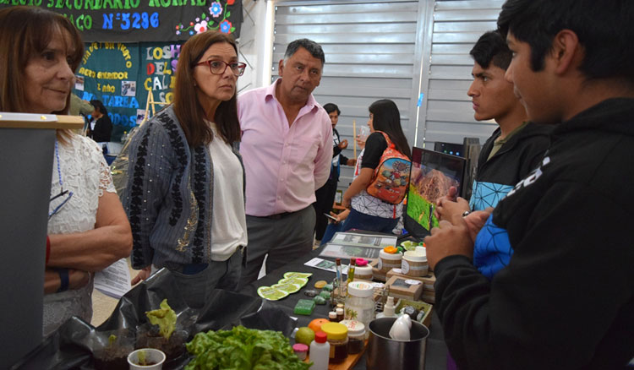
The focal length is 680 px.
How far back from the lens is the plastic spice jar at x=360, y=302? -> 177 cm from the camera.
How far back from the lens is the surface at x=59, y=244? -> 162 cm from the camera.
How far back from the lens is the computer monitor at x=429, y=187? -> 240 cm from the camera.
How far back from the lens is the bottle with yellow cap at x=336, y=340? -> 164 cm from the camera.
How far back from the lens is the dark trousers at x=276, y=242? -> 264 cm from the camera.
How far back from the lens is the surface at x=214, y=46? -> 219 cm from the camera.
